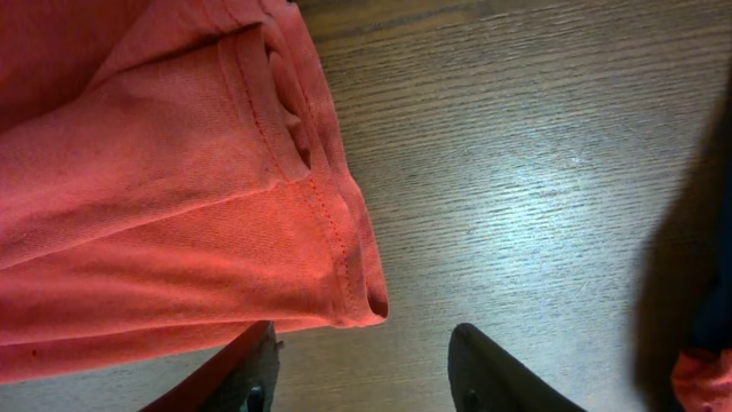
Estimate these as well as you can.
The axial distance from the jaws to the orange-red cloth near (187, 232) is 6 centimetres.
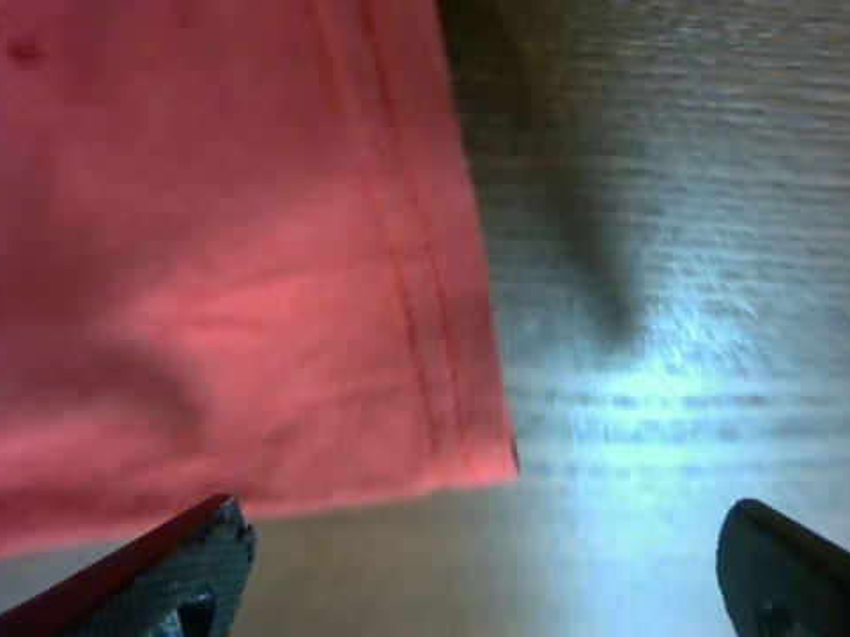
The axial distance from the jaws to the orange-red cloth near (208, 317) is 2 centimetres.
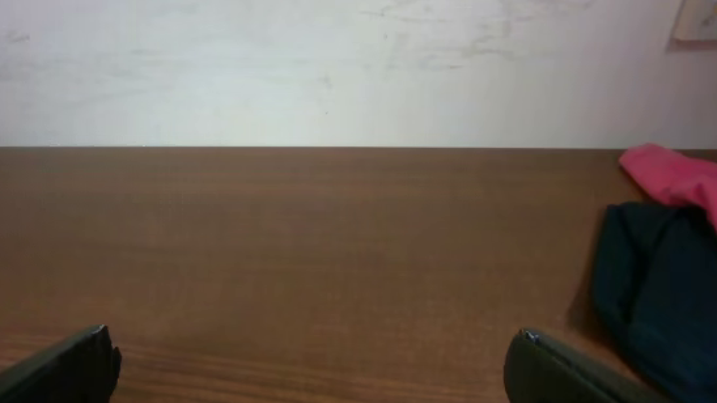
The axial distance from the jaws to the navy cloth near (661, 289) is 17 centimetres.
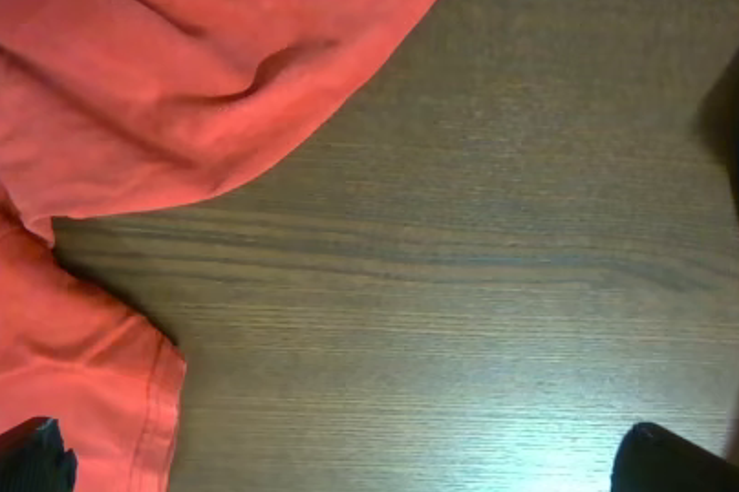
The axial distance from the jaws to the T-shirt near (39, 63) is 23 centimetres.
